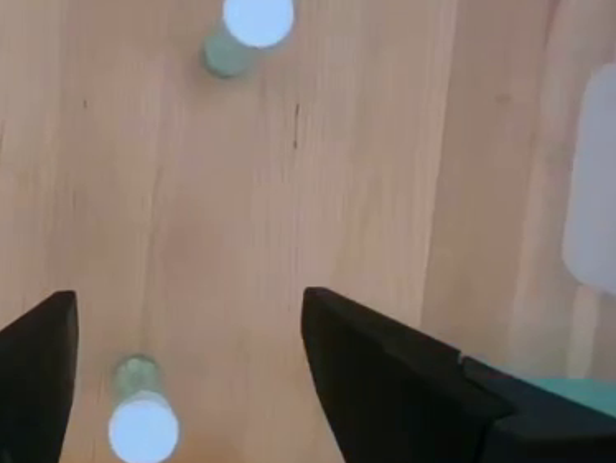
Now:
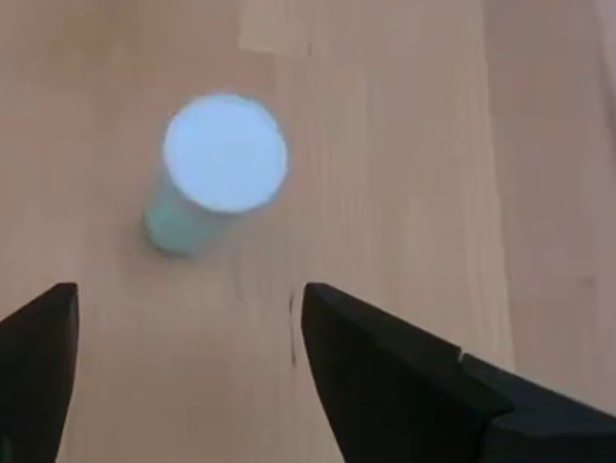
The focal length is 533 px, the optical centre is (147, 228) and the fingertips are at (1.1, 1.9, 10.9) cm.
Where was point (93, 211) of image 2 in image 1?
[168, 47]
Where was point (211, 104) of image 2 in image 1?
out of view
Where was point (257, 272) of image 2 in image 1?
[276, 87]
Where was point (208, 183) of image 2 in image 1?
[245, 31]
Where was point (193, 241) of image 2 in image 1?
[235, 66]
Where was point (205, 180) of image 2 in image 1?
[243, 28]
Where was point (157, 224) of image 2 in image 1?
[211, 55]
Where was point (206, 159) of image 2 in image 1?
[245, 17]
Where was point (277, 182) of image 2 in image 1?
[286, 30]
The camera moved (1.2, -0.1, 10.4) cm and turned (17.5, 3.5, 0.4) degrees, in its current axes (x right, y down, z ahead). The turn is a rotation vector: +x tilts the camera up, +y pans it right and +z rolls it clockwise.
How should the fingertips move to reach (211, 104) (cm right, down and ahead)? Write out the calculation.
In image 1: out of view, so can't triangulate
Depth by eye ≈ 11.7 cm
Right of the camera = (x - centre x) · depth / focal length = (211 - 147) · 11.7 / 533 = 1.4 cm
Down from the camera = (y - centre y) · depth / focal length = (104 - 228) · 11.7 / 533 = -2.7 cm
Offset = (right, down, depth) - fingertips = (1.4, -2.7, 11.7) - (1.1, 1.9, 10.9) = (0.3, -4.6, 0.8) cm
If I closed now, would that point be between the fingertips? no
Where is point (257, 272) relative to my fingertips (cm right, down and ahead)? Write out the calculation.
In image 1: (276, 87)
Lens distortion: small, but there's too little parallax to triangulate reliably
Depth by eye ≈ 17.4 cm
Right of the camera = (x - centre x) · depth / focal length = (257 - 147) · 17.4 / 533 = 3.6 cm
Down from the camera = (y - centre y) · depth / focal length = (272 - 228) · 17.4 / 533 = 1.4 cm
Offset = (right, down, depth) - fingertips = (3.6, 1.4, 17.4) - (1.1, 1.9, 10.9) = (2.5, -0.5, 6.5) cm
If I closed now, would that point be between the fingertips? no
